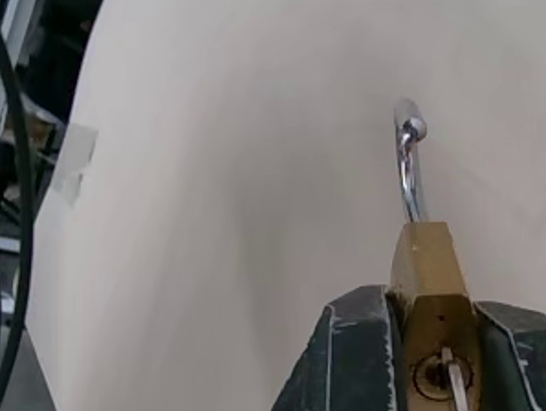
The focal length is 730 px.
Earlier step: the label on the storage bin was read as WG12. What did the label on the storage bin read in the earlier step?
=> WG12
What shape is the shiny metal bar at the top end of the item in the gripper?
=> Curved, like a hook
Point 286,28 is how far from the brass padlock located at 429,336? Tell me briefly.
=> Somewhere around 24 centimeters.
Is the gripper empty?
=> No
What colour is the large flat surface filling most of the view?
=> Off-white
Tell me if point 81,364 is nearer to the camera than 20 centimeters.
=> No.
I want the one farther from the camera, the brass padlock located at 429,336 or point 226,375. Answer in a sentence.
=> My answer is point 226,375.
